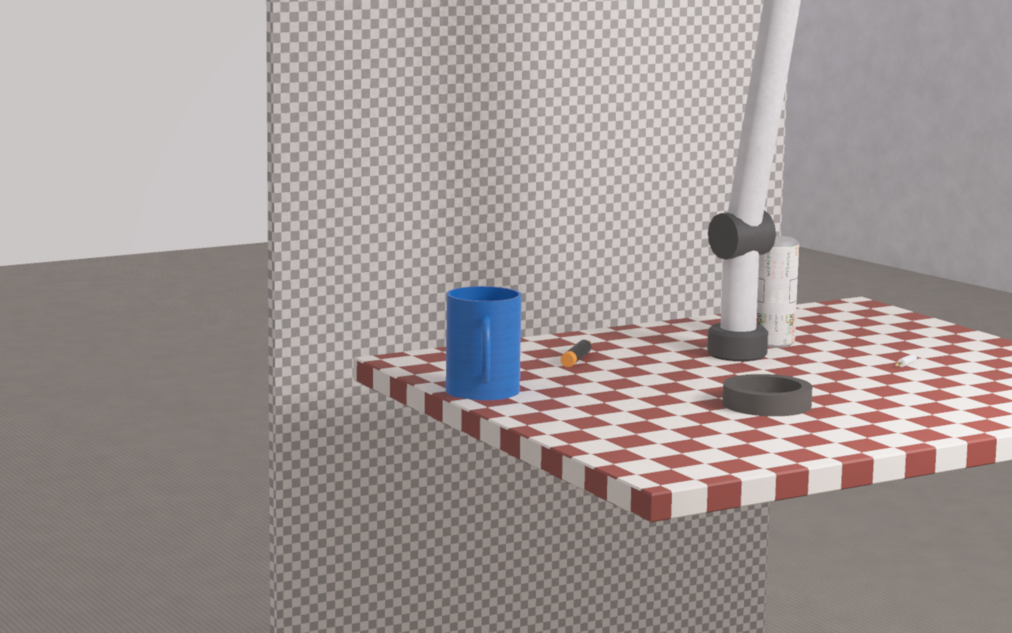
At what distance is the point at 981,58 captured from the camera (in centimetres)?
677.9

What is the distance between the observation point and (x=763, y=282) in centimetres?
287.4

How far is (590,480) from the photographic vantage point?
2365mm

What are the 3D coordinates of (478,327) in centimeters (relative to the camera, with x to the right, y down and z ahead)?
(-3.1, 1.3, 259.7)

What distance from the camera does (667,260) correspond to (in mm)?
3269

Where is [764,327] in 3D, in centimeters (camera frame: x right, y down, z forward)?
(31.7, 1.4, 284.0)

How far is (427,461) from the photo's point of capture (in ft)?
10.264

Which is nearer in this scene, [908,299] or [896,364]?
[896,364]

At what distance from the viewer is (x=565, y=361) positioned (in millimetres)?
2772

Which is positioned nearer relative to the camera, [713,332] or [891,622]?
[713,332]

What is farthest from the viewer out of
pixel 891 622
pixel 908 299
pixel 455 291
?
pixel 908 299

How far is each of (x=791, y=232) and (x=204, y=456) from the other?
300.9 cm

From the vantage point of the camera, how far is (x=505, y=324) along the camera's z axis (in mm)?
2604

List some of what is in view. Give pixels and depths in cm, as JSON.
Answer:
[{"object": "mug", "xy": [483, 343], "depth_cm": 256.5}]

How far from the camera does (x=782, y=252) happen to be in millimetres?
2859

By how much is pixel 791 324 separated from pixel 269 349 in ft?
2.196

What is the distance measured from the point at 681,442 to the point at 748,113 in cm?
48.7

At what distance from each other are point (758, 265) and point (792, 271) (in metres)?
0.043
